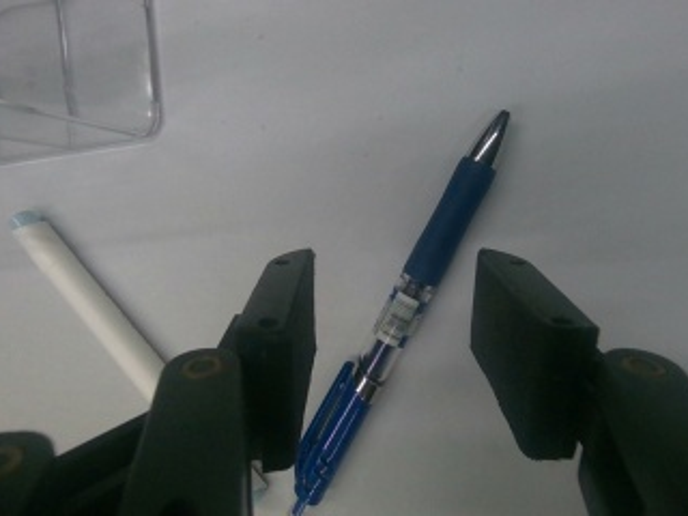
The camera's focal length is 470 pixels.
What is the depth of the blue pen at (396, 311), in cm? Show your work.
Physical size: about 1.1 cm
Opposite edges: (385, 305), (417, 323)
Apparent size = sqrt((417 - 385)^2 + (323 - 305)^2) = 37 px
Depth = focal length * physical size / apparent size = 470 * 1.1 / 37 = 14.0 cm
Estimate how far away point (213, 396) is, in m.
0.066
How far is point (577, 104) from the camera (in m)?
0.127
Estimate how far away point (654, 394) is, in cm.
5.9
